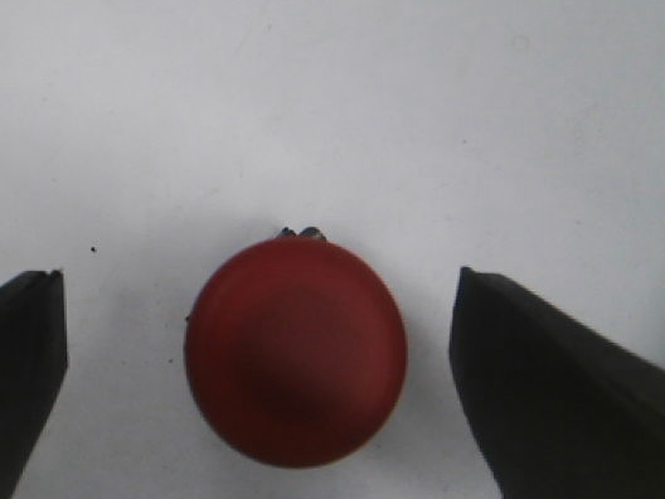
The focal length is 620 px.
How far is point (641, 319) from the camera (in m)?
0.185
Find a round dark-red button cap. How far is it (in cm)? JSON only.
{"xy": [296, 353], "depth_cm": 10.5}
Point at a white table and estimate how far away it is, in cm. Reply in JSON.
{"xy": [363, 47], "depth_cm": 19.3}
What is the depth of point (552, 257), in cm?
18.6
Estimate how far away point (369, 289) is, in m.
0.109
